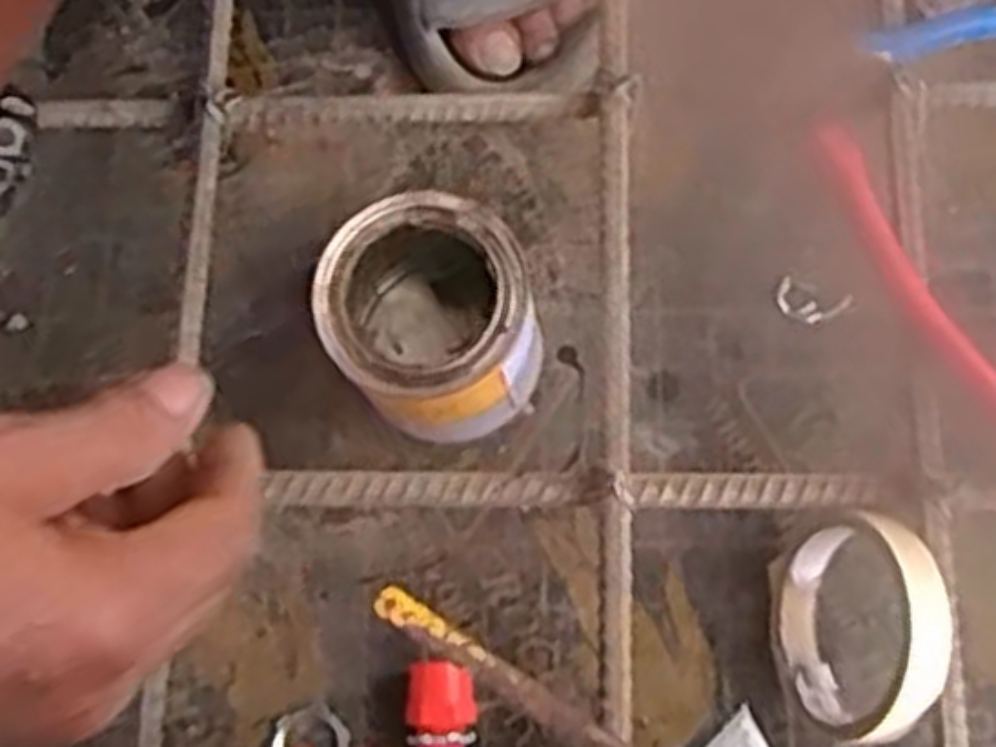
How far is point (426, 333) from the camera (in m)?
0.517
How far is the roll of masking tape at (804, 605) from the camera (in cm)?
52.1
